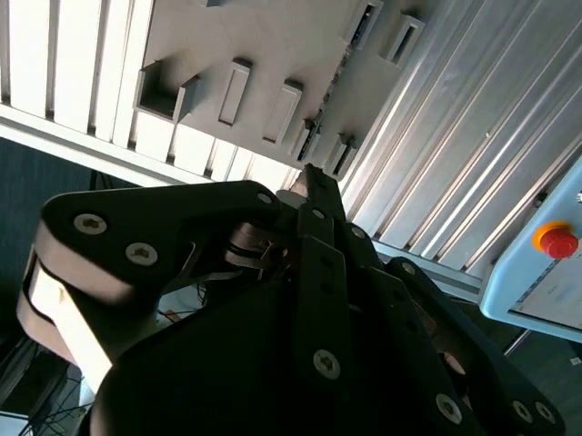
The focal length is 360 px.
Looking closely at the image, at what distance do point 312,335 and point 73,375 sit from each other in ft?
7.689

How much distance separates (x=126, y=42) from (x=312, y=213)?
27.7cm

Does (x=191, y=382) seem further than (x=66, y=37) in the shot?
No

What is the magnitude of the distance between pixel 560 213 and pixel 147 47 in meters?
0.407

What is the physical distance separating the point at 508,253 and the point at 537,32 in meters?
0.210

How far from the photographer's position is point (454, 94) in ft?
1.052

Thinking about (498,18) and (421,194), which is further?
(421,194)

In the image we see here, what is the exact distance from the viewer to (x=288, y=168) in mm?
367

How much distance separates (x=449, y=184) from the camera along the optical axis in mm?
370

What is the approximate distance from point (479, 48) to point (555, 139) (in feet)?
0.400

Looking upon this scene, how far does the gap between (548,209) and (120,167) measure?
427 mm

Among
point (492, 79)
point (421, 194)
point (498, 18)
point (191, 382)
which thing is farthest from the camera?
point (421, 194)

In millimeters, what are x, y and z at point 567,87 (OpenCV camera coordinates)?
(246, -113, 315)

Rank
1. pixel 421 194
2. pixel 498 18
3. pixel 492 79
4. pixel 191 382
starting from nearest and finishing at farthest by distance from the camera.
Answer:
pixel 191 382 < pixel 498 18 < pixel 492 79 < pixel 421 194

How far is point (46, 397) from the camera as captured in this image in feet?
5.584

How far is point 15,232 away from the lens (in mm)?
1458

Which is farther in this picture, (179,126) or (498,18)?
(179,126)

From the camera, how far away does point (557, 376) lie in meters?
1.830

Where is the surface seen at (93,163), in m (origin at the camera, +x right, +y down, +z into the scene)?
(-0.203, -0.054, 0.369)

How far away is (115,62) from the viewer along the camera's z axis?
31.6 centimetres

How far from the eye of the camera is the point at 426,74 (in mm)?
312

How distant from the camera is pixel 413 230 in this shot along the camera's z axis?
402mm

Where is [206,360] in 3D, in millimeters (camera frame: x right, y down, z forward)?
(-15, 26, 65)
